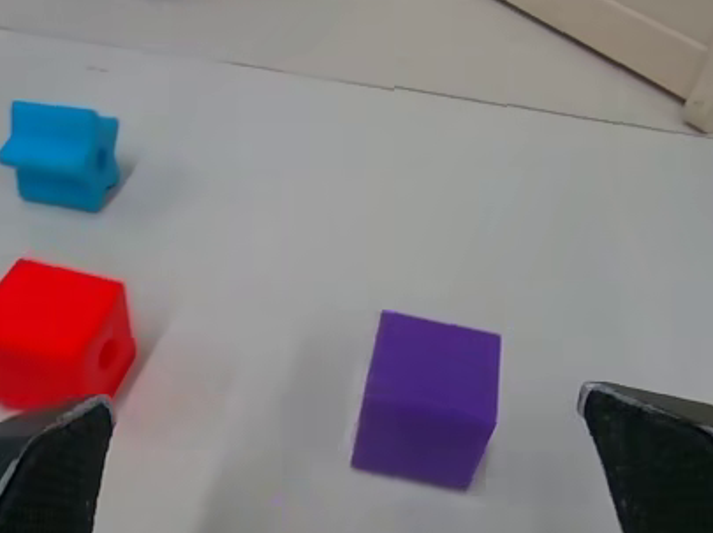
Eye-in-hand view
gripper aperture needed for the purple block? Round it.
I'd estimate 0.03 meters.
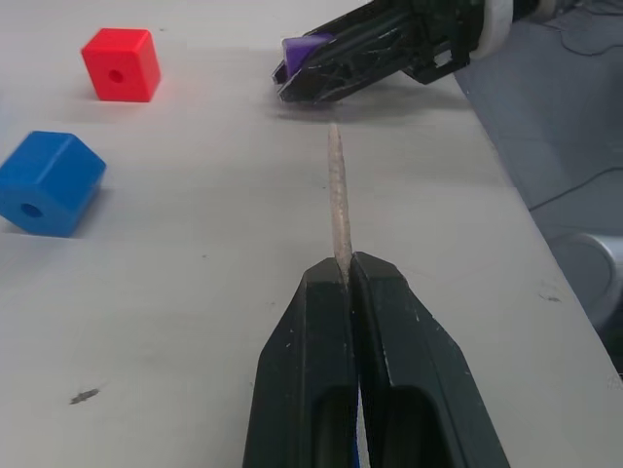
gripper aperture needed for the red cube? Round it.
I'd estimate 0.04 meters.
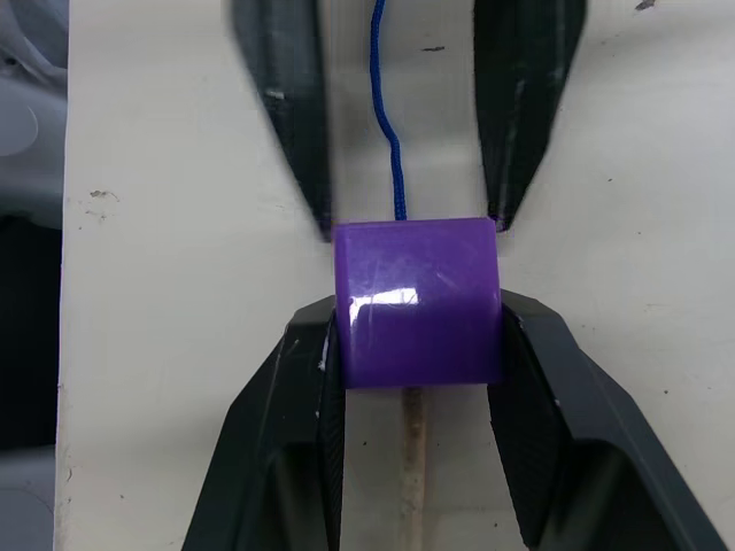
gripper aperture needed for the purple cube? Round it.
I'd estimate 0.03 meters.
